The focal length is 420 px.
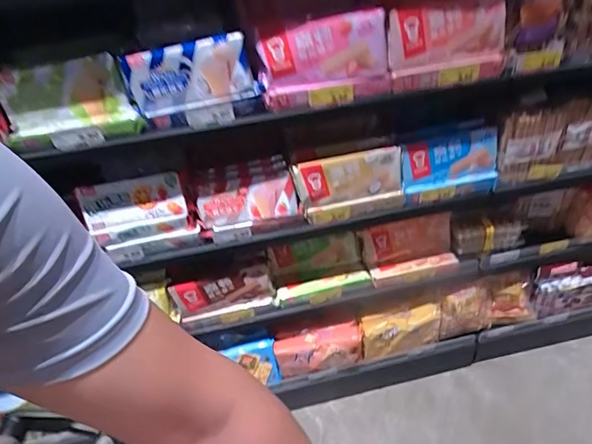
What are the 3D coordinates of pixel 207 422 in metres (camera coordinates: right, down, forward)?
(-0.068, 0.155, 0.335)

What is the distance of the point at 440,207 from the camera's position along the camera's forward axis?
3.361ft

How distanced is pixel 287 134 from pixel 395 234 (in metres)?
0.452

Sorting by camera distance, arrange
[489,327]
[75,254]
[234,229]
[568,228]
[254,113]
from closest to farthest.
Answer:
[75,254], [254,113], [234,229], [568,228], [489,327]

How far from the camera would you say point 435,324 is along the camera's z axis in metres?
1.249

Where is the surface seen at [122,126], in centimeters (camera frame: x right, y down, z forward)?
(-32.5, -17.9, 82.7)

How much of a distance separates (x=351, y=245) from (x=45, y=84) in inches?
31.12

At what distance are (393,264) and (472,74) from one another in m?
0.541

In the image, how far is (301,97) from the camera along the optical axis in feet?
2.833

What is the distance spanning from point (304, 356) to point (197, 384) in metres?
0.929

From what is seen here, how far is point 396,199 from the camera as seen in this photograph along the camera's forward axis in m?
1.013

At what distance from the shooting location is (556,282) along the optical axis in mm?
1214

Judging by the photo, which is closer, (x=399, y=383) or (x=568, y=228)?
(x=568, y=228)

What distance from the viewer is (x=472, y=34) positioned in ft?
2.597

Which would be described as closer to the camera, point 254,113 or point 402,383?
point 254,113

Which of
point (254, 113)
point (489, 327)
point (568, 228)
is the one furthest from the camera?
point (489, 327)

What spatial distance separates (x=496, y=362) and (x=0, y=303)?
58.29 inches

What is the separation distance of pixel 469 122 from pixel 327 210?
38.8 cm

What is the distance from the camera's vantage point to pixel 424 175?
100.5cm

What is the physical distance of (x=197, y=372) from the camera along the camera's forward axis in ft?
1.078

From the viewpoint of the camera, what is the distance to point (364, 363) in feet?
4.229

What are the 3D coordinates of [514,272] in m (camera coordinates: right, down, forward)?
(0.653, 0.149, 1.215)

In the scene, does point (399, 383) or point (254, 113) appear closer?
point (254, 113)
